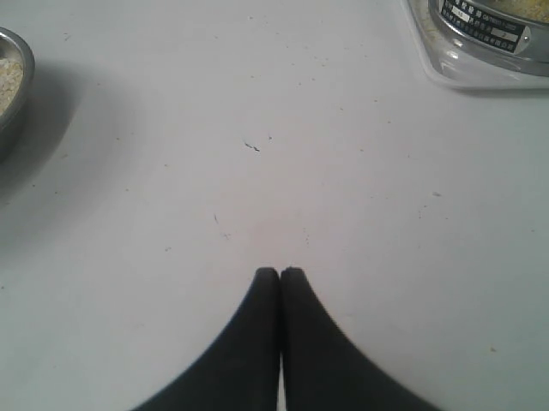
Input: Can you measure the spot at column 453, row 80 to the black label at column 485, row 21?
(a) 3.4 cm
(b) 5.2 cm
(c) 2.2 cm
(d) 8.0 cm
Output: b
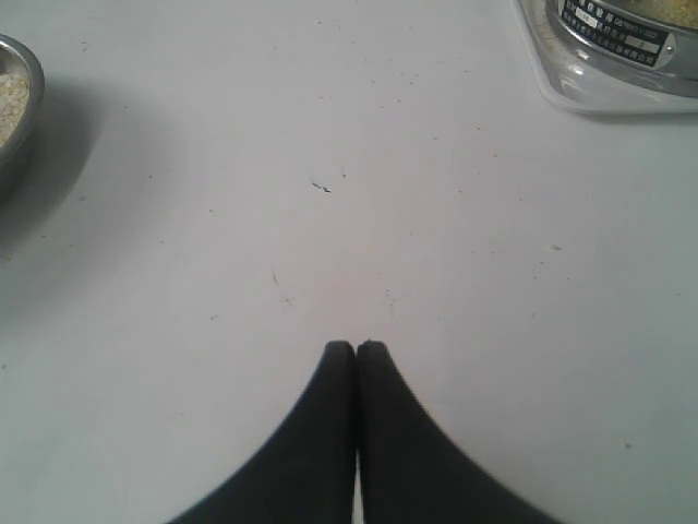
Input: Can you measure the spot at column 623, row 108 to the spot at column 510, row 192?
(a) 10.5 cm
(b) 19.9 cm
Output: a
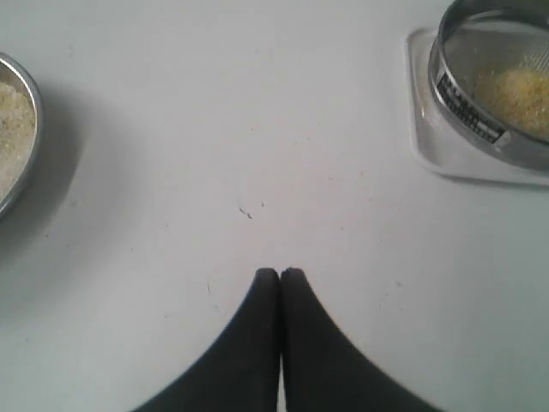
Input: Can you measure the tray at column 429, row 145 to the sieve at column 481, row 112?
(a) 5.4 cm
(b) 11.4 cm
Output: a
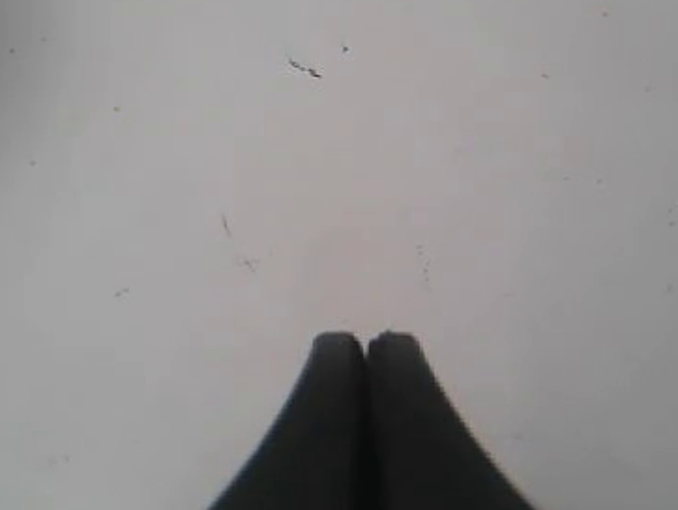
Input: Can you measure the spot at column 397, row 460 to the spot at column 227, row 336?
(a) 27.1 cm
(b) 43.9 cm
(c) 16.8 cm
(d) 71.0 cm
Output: c
